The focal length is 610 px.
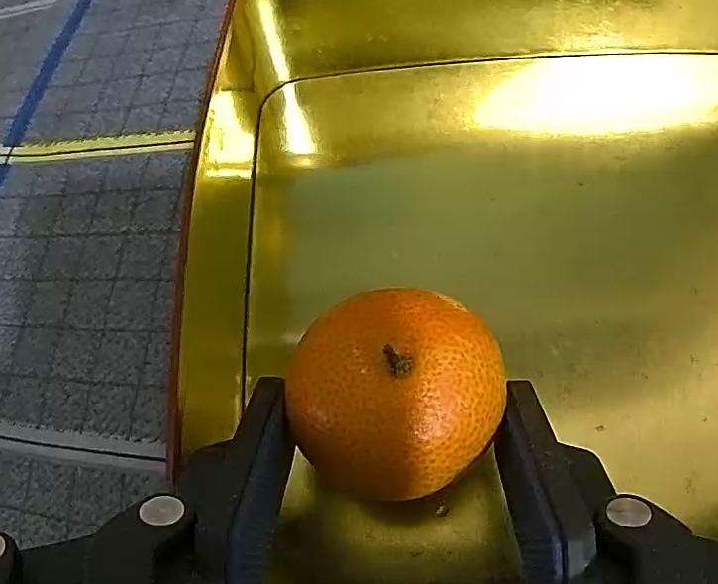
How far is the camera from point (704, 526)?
0.420 ft

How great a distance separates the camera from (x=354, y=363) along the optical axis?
0.340 ft

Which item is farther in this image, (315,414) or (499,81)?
(499,81)

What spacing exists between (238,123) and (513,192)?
8.5cm

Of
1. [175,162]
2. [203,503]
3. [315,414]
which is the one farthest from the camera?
[175,162]

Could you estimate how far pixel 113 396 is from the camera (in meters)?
0.17

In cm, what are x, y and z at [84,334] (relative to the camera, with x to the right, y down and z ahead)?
(-8.5, 1.4, 17.6)

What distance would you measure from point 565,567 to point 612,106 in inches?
6.51

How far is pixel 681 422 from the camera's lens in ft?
0.46

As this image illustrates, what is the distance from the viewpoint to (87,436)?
16.1 centimetres

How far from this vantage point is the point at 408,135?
192 millimetres

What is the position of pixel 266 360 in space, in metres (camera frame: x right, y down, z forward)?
(-0.025, 0.019, 0.163)

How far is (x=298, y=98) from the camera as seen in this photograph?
204mm

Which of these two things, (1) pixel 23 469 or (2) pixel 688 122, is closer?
(1) pixel 23 469

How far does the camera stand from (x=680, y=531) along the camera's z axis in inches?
2.77

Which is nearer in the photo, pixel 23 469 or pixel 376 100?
pixel 23 469

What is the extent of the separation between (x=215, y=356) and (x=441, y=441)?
0.06 metres

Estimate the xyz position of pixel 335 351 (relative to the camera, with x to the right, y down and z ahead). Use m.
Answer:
(-0.004, 0.010, 0.106)

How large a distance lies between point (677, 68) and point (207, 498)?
0.687 feet

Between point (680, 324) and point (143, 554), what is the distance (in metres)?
0.15

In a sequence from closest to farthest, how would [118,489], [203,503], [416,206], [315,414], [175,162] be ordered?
1. [203,503]
2. [315,414]
3. [118,489]
4. [416,206]
5. [175,162]

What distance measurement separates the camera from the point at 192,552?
0.07m
